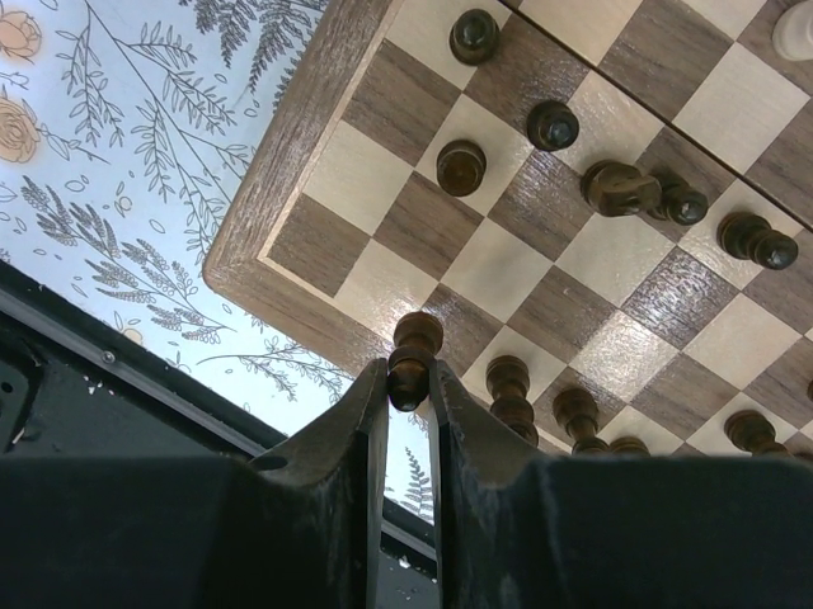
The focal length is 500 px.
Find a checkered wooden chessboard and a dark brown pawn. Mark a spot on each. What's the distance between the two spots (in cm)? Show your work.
Checkered wooden chessboard: pixel (343, 237), depth ≈ 18.8 cm
Dark brown pawn: pixel (506, 373), depth ≈ 19.1 cm
Difference in the image plane ≈ 8.1 cm
Depth difference = 19.1 - 18.8 = 0.3 cm
Total distance = √(difference in the image plane² + depth difference²) = √(8.1² + 0.3²) = 8.1 cm
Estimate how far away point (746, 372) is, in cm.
19.0
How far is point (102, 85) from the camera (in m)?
0.20
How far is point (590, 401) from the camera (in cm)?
20.0
